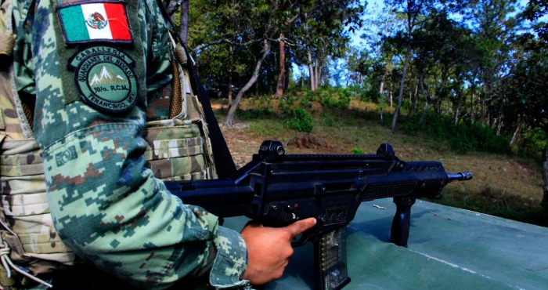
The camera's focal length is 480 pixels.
Please identify which of the round unit patch at pixel x=106, y=78 and the point at x=321, y=234 is nearest the camera.

The round unit patch at pixel x=106, y=78.

Camera distance of the point at x=286, y=179?

Roughly 25.5 in.

Work out whether the point at x=6, y=170 or the point at x=337, y=221 is the more distant one.

The point at x=337, y=221.

Taking depth into account, what's the distance between the round unit patch at pixel x=106, y=78 and the point at x=286, y=179?

Roughly 10.4 in.

